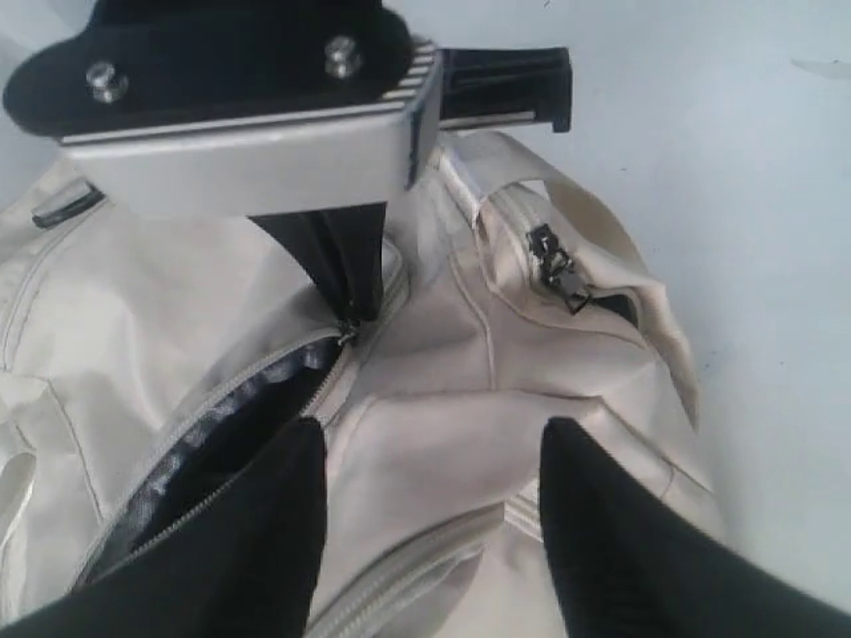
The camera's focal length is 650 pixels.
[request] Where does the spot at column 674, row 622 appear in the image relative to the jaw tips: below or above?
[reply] The spot at column 674, row 622 appears below the jaw tips in the image.
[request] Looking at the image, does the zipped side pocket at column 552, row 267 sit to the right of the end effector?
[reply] Yes
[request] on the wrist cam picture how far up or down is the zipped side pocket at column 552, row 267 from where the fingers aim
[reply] Roughly 0.3 cm up.
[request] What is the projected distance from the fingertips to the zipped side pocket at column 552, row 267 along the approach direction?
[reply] Close to 10.4 cm.
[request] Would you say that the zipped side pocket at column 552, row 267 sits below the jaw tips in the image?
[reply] No.
